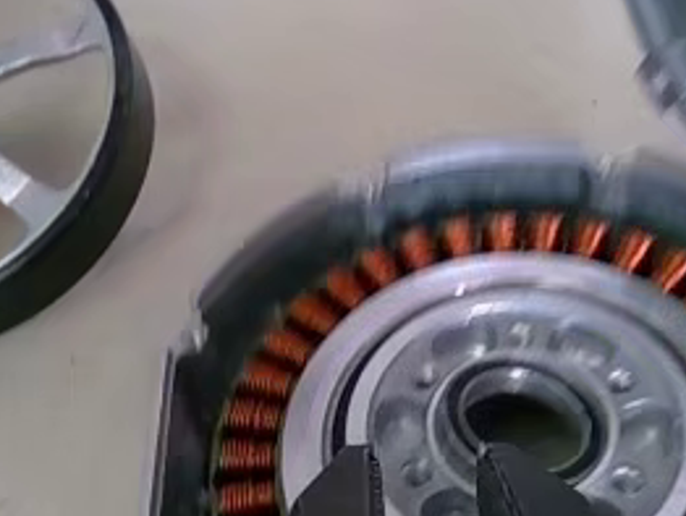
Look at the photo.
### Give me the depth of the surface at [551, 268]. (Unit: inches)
around 5.5 inches

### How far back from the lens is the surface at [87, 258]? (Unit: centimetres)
around 17.5 centimetres

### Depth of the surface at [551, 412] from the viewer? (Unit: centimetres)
around 13.1 centimetres

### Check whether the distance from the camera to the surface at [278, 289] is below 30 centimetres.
yes

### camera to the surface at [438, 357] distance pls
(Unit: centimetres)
around 13.2 centimetres

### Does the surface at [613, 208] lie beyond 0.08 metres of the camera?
yes

